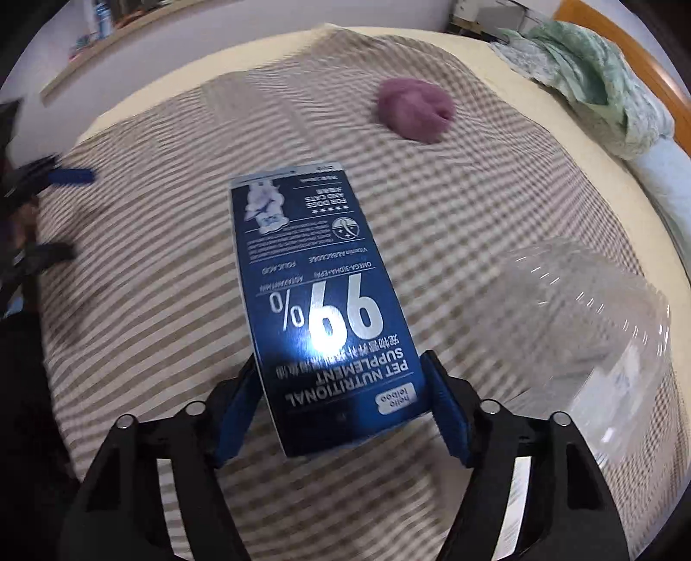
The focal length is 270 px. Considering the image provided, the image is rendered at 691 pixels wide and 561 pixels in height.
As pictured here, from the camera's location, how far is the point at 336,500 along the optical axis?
121mm

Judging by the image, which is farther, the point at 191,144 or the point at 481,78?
the point at 481,78

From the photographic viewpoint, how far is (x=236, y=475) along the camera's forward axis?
121 millimetres

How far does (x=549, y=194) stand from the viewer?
234mm

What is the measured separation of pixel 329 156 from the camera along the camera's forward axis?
213 mm

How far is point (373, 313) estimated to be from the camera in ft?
0.33

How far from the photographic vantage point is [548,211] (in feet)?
0.73

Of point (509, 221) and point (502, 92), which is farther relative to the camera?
point (502, 92)

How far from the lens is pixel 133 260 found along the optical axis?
171 millimetres

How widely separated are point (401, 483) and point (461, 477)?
0.04 meters

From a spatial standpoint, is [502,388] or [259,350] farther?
[502,388]

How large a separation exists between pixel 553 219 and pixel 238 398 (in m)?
0.32

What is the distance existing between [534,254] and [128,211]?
1.284ft

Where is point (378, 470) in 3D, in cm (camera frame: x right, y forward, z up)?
(2.1, 13.1, -11.1)

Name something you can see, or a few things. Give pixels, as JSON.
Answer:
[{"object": "clear container", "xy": [605, 345]}]

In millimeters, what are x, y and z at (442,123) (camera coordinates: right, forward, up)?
(93, 203, 153)

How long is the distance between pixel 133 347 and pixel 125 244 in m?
0.10

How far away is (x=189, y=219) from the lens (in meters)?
0.19
